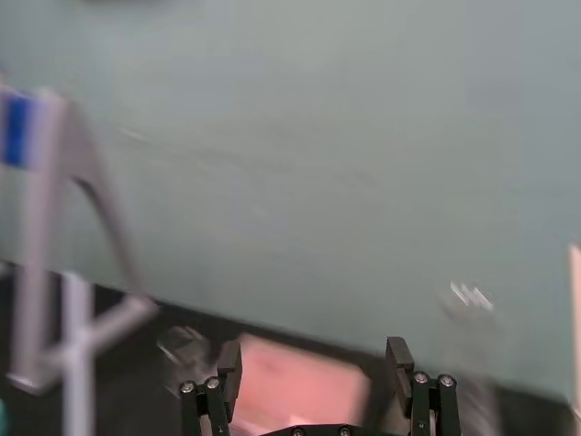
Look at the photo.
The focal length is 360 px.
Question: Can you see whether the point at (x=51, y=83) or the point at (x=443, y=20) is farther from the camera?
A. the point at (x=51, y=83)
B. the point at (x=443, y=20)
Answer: A

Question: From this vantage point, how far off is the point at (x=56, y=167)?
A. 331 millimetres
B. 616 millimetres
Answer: A

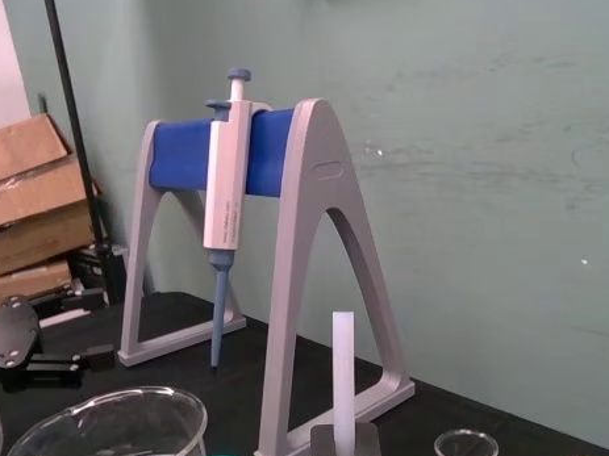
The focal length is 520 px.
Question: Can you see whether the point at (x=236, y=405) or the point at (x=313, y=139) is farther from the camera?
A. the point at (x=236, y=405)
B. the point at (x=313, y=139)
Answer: A

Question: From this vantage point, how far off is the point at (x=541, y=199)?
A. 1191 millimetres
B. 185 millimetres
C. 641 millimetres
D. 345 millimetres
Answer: C

